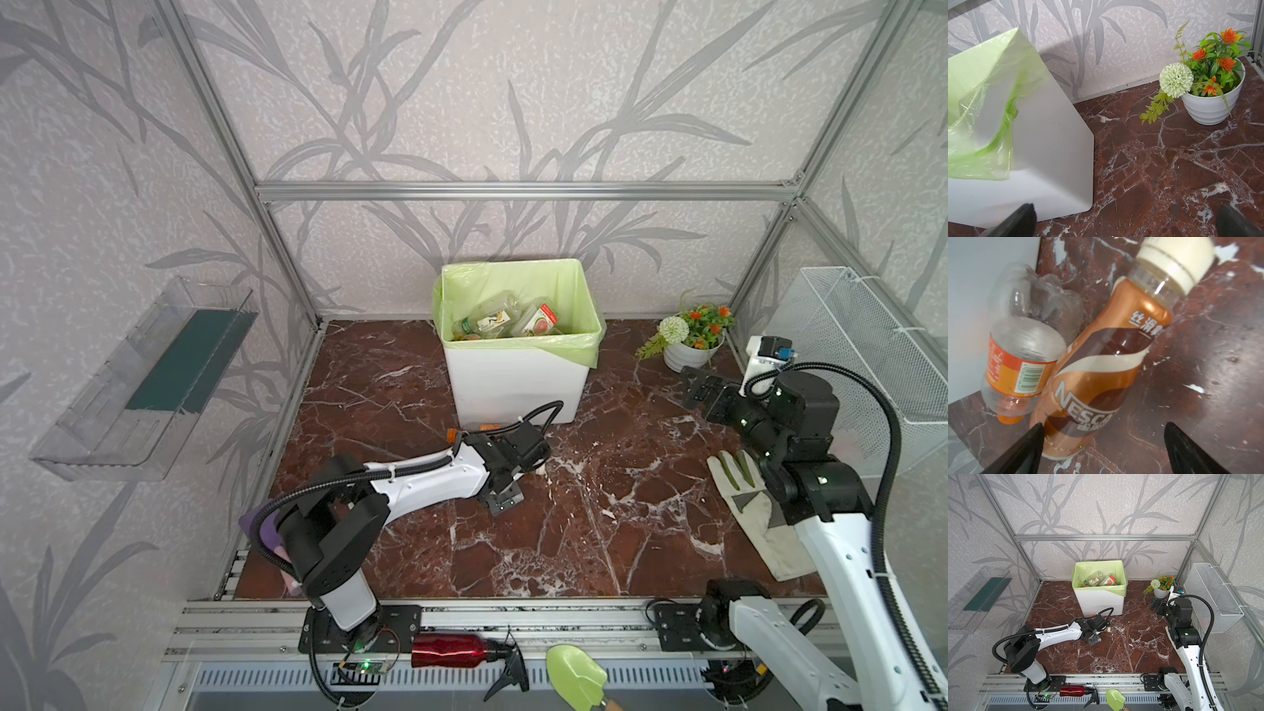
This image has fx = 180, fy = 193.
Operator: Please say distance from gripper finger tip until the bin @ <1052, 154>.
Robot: 25.4 cm
